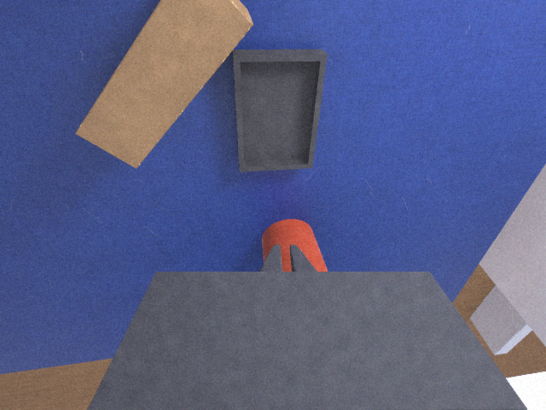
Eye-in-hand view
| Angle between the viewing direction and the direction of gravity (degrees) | 41 |
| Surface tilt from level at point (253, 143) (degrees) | 0 |
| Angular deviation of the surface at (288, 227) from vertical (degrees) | 3 |
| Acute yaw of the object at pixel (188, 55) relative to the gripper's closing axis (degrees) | 46 |
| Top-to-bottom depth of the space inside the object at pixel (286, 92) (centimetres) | 1.1 |
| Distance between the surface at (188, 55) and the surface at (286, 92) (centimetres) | 10.8 |
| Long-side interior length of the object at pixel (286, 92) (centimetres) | 10.5 |
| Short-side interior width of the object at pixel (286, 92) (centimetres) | 6.9 |
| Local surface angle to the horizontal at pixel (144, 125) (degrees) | 0 |
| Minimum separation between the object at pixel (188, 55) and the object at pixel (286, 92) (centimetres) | 1.0 |
